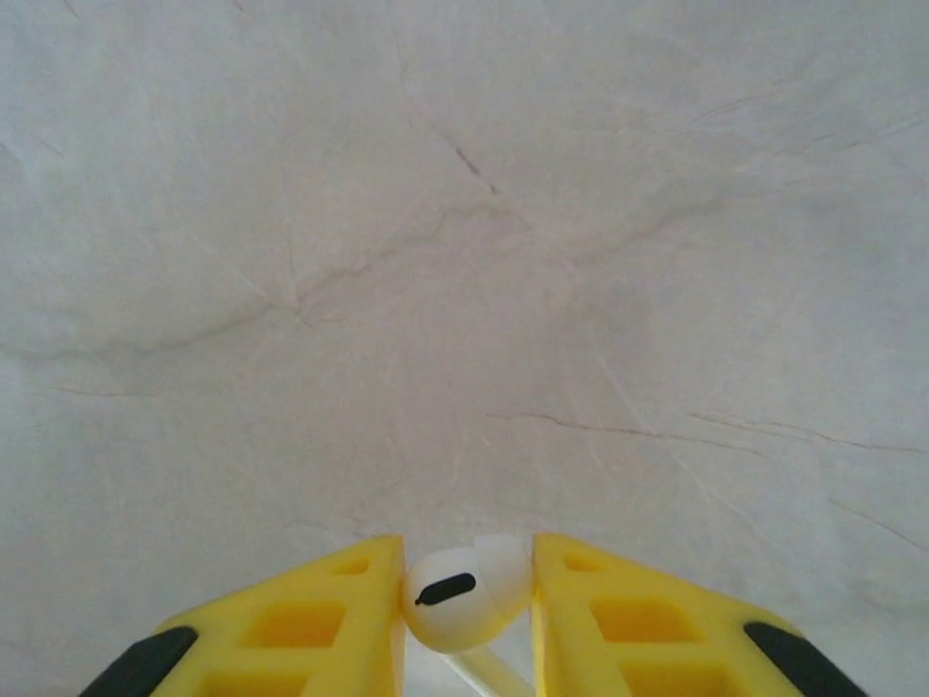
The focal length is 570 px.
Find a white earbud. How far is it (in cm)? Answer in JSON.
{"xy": [462, 591], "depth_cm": 9.2}
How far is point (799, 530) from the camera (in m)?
0.15
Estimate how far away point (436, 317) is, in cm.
16.8
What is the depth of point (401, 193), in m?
0.17
